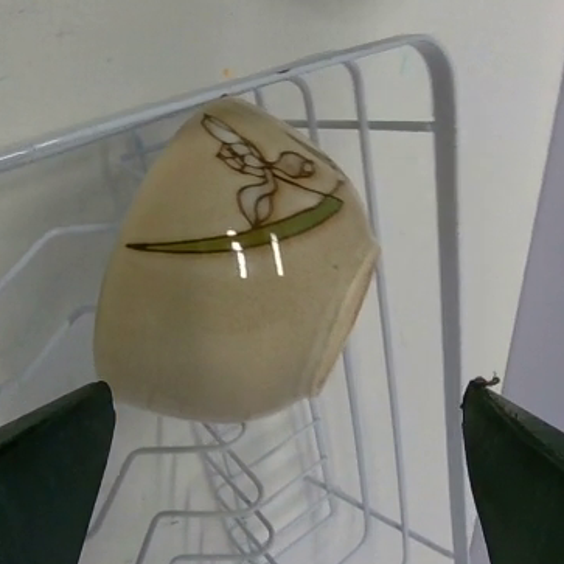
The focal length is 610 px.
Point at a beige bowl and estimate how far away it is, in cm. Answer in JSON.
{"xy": [236, 280], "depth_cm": 17.3}
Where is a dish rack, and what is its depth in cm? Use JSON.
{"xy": [278, 555], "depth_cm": 40.8}
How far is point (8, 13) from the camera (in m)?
0.219
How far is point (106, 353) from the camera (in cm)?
18.2
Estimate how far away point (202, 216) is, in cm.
16.9
